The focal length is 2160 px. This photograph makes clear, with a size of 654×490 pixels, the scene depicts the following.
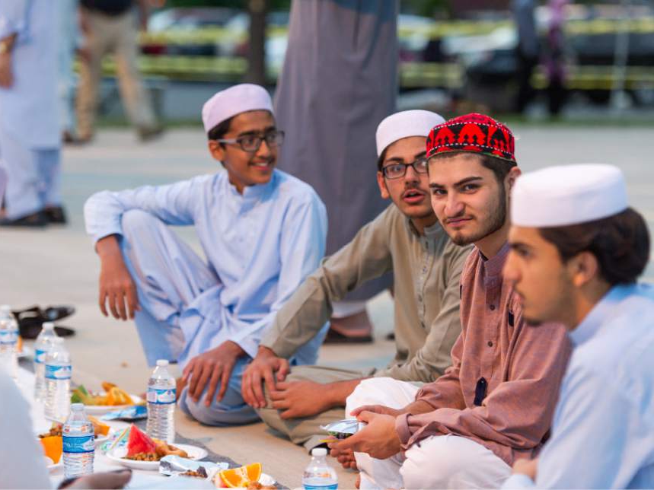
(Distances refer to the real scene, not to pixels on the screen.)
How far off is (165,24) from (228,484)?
4304 cm

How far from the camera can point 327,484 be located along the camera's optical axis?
6.31 meters

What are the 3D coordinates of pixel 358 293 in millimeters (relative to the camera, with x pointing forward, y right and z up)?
(10586, 156, -237)

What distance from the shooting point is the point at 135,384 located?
9.49 meters

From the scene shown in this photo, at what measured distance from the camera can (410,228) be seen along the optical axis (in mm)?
7897

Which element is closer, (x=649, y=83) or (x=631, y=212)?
(x=631, y=212)

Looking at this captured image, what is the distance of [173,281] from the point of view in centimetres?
901

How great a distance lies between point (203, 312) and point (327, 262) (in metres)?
0.81

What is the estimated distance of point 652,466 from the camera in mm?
4423

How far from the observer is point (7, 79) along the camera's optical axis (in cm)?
1531

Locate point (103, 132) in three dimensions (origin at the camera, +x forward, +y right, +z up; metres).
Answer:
(29.04, -3.00, 1.52)

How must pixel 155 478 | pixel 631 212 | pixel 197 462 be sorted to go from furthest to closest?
pixel 197 462 > pixel 155 478 > pixel 631 212

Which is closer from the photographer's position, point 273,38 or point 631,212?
point 631,212

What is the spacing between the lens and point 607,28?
40.5 meters

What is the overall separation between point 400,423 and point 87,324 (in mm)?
5239

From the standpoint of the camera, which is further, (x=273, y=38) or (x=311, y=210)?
(x=273, y=38)

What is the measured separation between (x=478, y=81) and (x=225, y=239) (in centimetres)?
2646

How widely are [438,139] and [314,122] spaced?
440cm

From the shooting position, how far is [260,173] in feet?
28.6

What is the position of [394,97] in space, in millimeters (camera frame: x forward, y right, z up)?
(10810, 339, 740)

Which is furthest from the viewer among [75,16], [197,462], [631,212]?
[75,16]

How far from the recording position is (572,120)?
33.9m

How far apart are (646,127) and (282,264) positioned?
78.9 ft
